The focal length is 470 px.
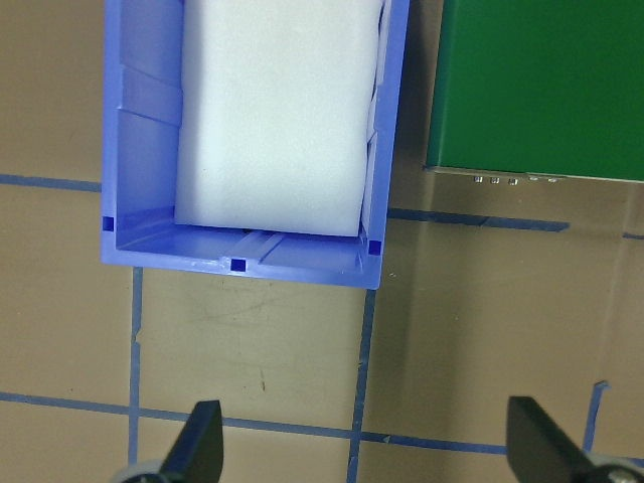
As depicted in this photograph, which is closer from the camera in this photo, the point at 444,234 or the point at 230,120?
the point at 230,120

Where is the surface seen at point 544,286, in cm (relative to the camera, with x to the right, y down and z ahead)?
(21.8, 4.4, 46.4)

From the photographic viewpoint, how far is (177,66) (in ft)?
1.341

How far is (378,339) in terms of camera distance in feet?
1.587

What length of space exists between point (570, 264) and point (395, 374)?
0.678 ft

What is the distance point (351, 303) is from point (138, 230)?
21.9 cm

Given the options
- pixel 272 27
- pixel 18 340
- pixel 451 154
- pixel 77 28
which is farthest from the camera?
pixel 18 340

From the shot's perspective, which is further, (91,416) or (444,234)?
(91,416)

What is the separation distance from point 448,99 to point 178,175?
247 mm

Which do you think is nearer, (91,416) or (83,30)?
(83,30)

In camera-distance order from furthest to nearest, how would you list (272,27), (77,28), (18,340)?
(18,340) → (77,28) → (272,27)

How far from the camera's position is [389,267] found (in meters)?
0.471

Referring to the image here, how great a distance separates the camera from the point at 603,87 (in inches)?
14.16

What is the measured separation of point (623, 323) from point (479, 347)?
0.143 metres

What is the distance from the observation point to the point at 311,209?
43.2 centimetres

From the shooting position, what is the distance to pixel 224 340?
49.5 centimetres

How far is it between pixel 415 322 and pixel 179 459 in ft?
1.281

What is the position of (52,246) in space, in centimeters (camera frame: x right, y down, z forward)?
(-28.9, 0.4, 49.1)

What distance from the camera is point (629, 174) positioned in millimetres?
368

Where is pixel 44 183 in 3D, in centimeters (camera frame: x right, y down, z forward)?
(-29.1, -6.0, 48.0)

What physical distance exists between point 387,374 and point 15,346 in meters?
0.410

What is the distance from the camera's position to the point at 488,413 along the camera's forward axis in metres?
0.489

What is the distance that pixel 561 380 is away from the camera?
47.9 cm
